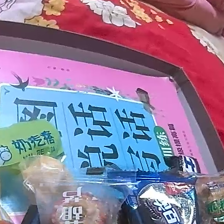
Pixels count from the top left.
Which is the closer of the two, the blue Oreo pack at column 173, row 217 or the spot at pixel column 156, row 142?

The blue Oreo pack at column 173, row 217 is nearer the lens.

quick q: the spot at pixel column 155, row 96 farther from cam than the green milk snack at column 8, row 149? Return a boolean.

True

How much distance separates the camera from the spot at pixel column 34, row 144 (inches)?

About 5.7 in from the camera.

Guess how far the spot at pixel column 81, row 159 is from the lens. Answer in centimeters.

About 18.0 cm.

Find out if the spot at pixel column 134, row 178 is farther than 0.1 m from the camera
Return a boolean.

True

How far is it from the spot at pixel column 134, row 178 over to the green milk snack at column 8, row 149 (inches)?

3.3 in or so.

